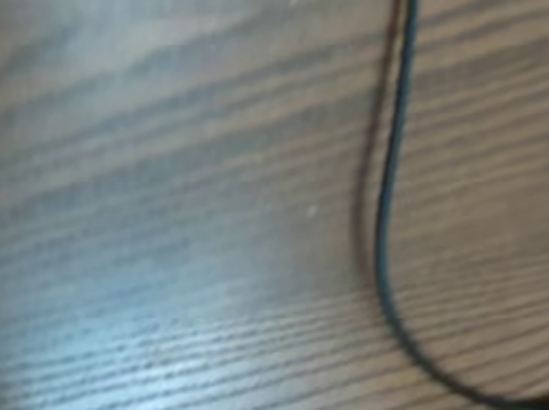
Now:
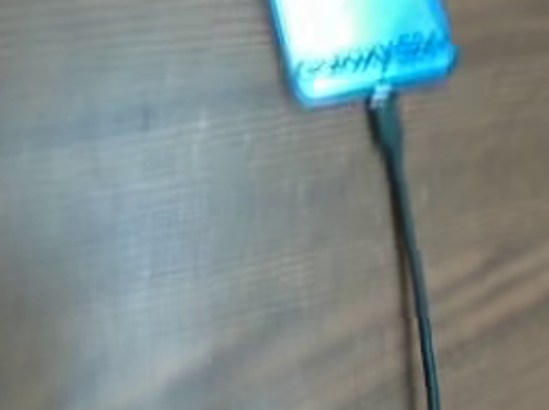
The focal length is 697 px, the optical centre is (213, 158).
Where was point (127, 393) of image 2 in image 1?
[97, 62]
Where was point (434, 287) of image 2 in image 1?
[427, 12]
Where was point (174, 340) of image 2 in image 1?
[152, 16]
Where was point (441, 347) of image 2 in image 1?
[418, 71]
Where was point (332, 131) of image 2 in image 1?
out of view
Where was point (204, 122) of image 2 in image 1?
out of view
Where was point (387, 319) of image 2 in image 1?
[372, 35]
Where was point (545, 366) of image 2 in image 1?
[511, 111]
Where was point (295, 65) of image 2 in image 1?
out of view
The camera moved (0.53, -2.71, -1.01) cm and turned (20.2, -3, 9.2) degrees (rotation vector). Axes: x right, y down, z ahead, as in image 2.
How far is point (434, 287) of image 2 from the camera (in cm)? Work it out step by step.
In image 1: (427, 12)
Lens distortion: small
Without the rotation = (427, 12) rotated by (-20.2, 3, -9.2) degrees = (457, 224)
Disparity in y = 224 - 287 = -63 px
Pixels from centre = 224 - 158 = 66 px
Depth = (focal length × move down - pixels from centre × move ahead) / disparity = (697 × (-2.71) - 66 × (-1.01)) / (-63) = (-1888.87 - (-66.66)) / (-63) = -1822.21 / (-63) = 28.9 cm
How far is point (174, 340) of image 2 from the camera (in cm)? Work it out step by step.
In image 1: (152, 16)
Lens distortion: small
Without the rotation = (152, 16) rotated by (-20.2, 3, -9.2) degrees = (187, 272)
Disparity in y = 272 - 340 = -68 px
Pixels from centre = 272 - 158 = 114 px
Depth = (focal length × move down - pixels from centre × move ahead) / disparity = (697 × (-2.71) - 114 × (-1.01)) / (-68) = (-1888.87 - (-115.14)) / (-68) = -1773.73 / (-68) = 26.1 cm
